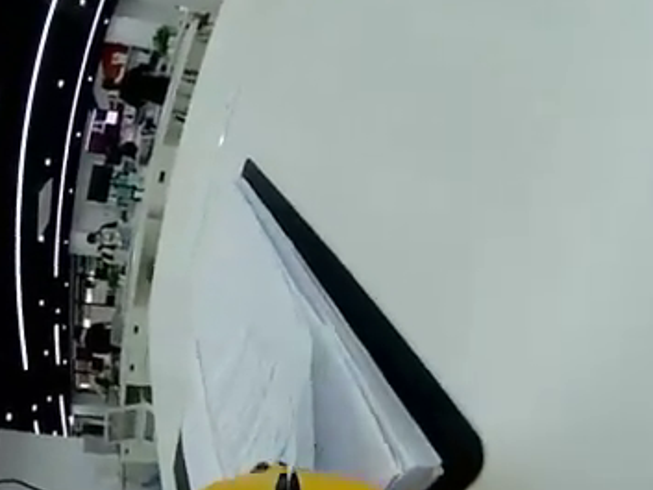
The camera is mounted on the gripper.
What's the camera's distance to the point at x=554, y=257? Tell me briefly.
About 3.7 in.
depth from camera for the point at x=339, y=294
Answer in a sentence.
That's 7.2 in.
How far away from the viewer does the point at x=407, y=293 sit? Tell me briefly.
About 5.7 in from the camera.
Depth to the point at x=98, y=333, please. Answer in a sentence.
Its depth is about 168.8 in.
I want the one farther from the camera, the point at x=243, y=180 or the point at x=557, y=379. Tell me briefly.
the point at x=243, y=180
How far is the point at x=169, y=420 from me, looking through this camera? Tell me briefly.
Looks like 23.4 in.
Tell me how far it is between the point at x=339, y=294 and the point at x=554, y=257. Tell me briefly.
roughly 4.2 in
